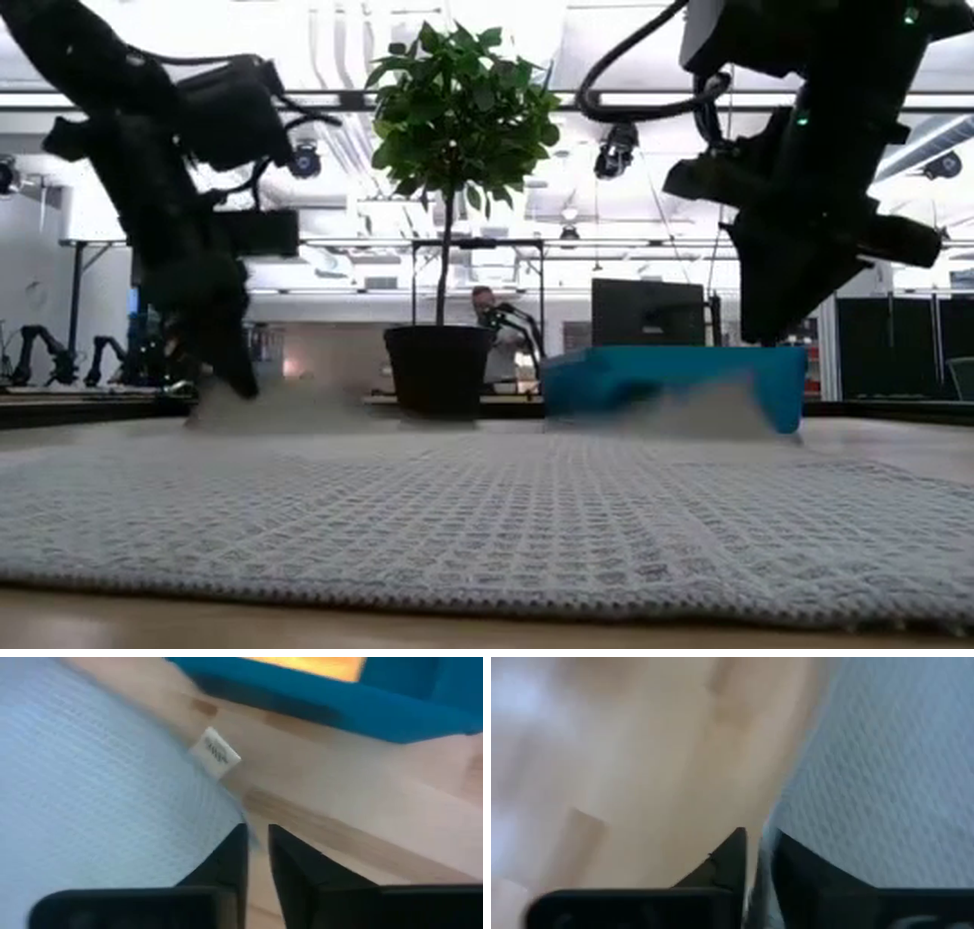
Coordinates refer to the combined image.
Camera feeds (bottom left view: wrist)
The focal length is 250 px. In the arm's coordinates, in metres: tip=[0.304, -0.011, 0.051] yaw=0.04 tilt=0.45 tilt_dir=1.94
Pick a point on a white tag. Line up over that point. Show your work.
White tag: at (215, 752)
Where the gripper would land: (269, 825)
Error right in the image ≈ -0.039 m
Error up in the image ≈ 0.053 m
Image right, in the arm's axes = (cos(yaw), sin(yaw)) = (cos(0.04), sin(0.04)) = (0.999, 0.040)
Image up, in the arm's axes = (-sin(yaw), cos(yaw)) = (-0.040, 0.999)
Move = error right · image right + error up · image up = -0.039 · (0.999, 0.040) + 0.053 · (-0.040, 0.999) = (-0.041, 0.051) m
Target = tip + move = (0.304, -0.011) + (-0.041, 0.051) = (0.263, 0.040) m
Distance to move = √((-0.041)² + 0.051²) = 0.065 m
Lined up before the move (within 0.02 m)? 0.065 ≥ 0.02, so no
